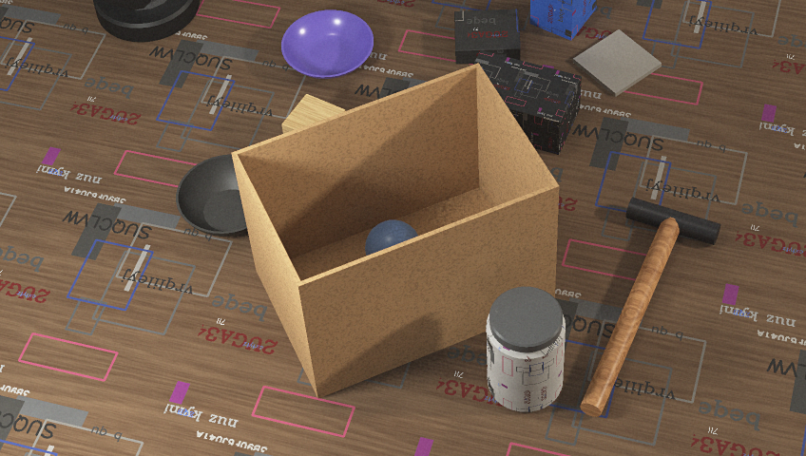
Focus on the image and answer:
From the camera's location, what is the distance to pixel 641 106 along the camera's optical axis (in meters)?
2.09

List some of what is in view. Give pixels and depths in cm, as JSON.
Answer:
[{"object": "bowl", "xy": [327, 44], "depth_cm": 217.7}, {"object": "box", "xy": [487, 34], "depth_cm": 214.1}]

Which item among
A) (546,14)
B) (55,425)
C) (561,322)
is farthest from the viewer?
(546,14)

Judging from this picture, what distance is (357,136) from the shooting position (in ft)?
6.06

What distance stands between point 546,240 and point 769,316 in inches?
11.40

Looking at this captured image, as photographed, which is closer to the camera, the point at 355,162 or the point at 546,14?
the point at 355,162

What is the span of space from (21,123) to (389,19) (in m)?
0.51

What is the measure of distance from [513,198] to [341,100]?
0.34 metres

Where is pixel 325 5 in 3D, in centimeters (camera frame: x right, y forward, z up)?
(-10.6, 222.8, 30.5)

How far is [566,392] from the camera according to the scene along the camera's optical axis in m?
1.83

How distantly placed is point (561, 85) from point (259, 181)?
0.43m

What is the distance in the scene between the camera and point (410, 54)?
7.096 feet

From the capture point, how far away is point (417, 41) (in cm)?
217.7

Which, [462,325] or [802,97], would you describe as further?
[802,97]

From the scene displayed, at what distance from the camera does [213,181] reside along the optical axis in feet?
6.66

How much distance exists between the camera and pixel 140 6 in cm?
215.2

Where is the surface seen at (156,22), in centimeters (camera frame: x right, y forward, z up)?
(-33.0, 217.6, 27.5)

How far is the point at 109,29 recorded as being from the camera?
2.20 m
